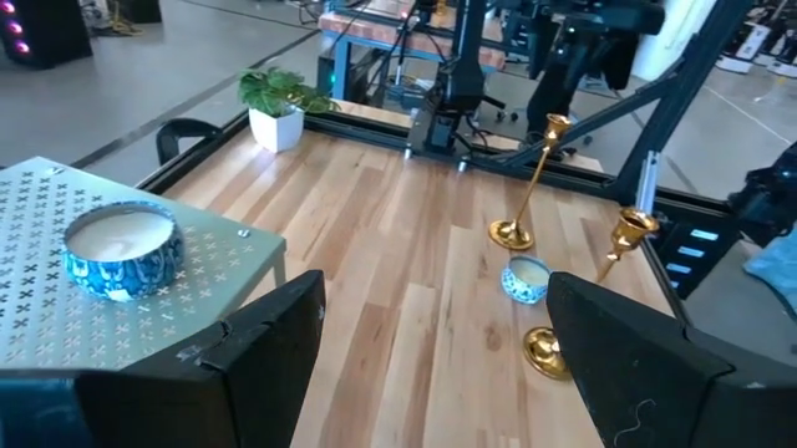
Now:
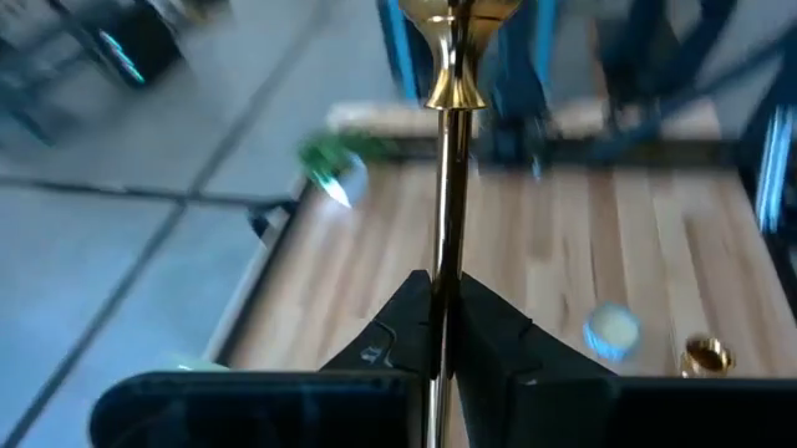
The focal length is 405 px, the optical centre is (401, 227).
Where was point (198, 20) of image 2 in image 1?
[124, 32]
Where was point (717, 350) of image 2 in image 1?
[642, 218]
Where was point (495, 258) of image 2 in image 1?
[419, 217]
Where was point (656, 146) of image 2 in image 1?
[559, 172]
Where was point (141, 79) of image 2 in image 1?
[26, 51]
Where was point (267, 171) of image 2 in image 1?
hidden
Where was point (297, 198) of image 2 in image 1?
[225, 131]
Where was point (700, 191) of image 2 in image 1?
[592, 207]
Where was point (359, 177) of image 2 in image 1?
[294, 128]
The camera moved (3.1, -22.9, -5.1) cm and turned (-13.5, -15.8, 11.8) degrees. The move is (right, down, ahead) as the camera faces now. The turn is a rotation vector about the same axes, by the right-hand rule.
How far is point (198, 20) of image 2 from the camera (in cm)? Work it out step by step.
Same point in image 1: (124, 32)
Lens distortion: small
Corrected for the turn = (124, 32) rotated by (13.5, 15.8, -11.8) degrees = (201, -7)
Parallax in y = -7 - 20 = -27 px
Pixels from centre = -7 - 227 = -234 px
Depth = (focal length * move down - pixels from centre * move ahead) / parallax = (405 * (-22.9) - (-234) * (-5.1)) / (-27) = (-9274.5 - 1193.4) / (-27) = -10467.9 / (-27) = 387.7 cm
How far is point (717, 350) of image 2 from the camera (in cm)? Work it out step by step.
Same point in image 1: (642, 218)
Lens distortion: small
Corrected for the turn = (642, 218) rotated by (13.5, 15.8, -11.8) degrees = (828, 25)
Parallax in y = 25 - 350 = -325 px
Pixels from centre = 25 - 227 = -202 px
Depth = (focal length * move down - pixels from centre * move ahead) / parallax = (405 * (-22.9) - (-202) * (-5.1)) / (-325) = (-9274.5 - 1030.2) / (-325) = -10304.7 / (-325) = 31.7 cm
